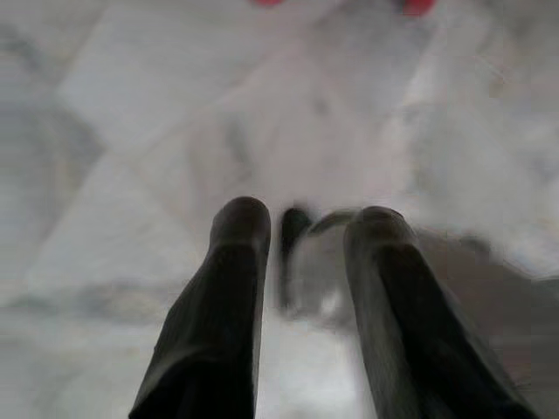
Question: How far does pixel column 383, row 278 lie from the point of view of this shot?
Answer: 7.0 cm.

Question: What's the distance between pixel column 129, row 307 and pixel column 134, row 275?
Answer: 6.1 cm.

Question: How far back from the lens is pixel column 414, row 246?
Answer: 8.0 cm.

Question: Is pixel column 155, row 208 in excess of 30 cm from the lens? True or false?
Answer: True.

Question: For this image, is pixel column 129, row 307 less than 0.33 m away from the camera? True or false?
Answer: False.

